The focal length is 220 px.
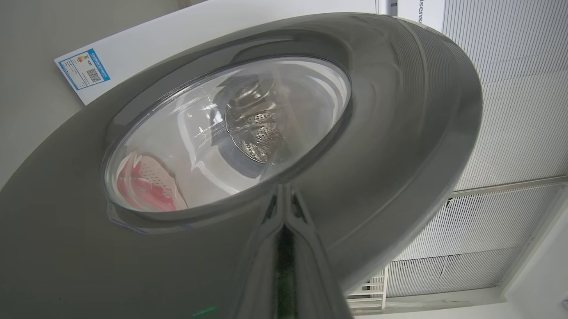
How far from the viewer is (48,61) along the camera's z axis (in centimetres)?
45.8

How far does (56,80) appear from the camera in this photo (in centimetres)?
47.5

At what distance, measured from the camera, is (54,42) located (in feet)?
1.538

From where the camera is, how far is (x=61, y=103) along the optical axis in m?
0.485

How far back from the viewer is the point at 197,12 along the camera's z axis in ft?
1.233

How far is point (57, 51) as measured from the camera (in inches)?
18.71

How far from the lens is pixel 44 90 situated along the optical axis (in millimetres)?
450

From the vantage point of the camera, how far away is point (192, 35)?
39.1 cm

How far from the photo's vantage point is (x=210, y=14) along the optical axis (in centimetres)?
37.6
